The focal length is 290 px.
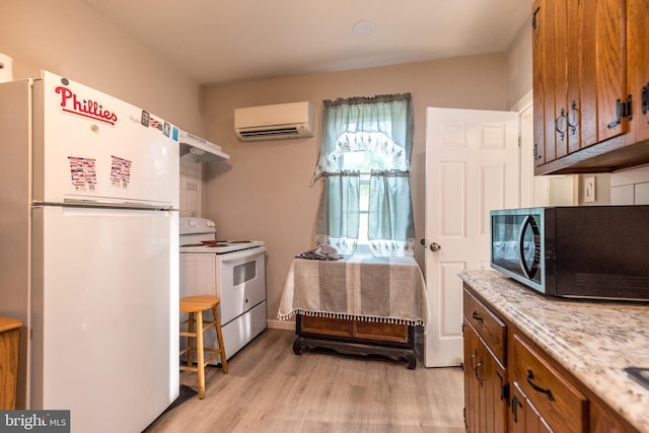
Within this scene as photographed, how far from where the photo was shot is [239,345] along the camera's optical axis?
2.49 m

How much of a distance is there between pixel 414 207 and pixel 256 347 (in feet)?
6.28

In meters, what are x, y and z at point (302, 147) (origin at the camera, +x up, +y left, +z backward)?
(0.70, 0.22, -2.98)

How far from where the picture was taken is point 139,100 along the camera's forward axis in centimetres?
241

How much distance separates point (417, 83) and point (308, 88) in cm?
105

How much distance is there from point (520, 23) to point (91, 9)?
3.07 m

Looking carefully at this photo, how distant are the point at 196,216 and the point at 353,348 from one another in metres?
2.04

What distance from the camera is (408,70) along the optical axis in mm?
2732

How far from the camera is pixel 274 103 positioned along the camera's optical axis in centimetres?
303

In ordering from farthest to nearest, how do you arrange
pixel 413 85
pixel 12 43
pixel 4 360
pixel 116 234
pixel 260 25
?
pixel 413 85
pixel 260 25
pixel 12 43
pixel 116 234
pixel 4 360

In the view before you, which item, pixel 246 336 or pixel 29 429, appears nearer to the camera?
pixel 29 429

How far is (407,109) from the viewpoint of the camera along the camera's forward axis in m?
2.69

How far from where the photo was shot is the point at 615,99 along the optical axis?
2.77 feet

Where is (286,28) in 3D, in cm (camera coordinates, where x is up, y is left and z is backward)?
(144, 29, -225)

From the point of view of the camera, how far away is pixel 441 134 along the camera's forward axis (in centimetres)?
228

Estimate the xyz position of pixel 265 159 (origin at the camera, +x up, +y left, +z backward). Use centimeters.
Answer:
(60, 62, -308)

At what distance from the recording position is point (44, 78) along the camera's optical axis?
1.08 m

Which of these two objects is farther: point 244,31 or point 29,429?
point 244,31

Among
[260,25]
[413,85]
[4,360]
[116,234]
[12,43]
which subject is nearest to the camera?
[4,360]

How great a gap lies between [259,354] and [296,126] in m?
2.07

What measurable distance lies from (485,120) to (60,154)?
2588mm

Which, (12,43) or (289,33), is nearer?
(12,43)

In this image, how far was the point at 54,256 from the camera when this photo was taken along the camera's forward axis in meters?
1.11
